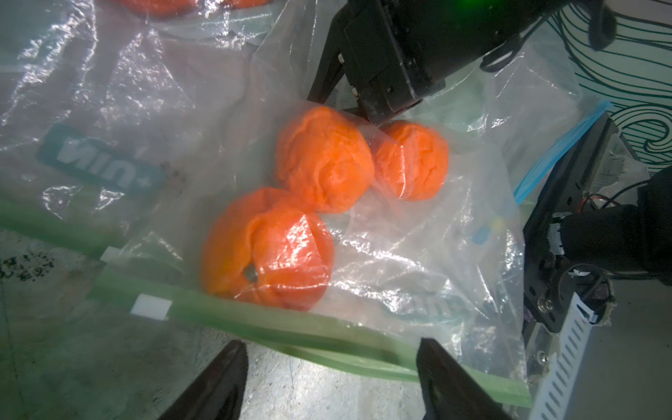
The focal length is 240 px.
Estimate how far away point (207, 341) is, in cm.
15.2
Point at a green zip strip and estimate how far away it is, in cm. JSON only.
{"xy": [75, 239], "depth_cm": 14.2}
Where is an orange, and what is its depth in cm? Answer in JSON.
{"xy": [323, 158], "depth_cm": 13.9}
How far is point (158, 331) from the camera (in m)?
0.145
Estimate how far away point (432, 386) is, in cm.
8.2
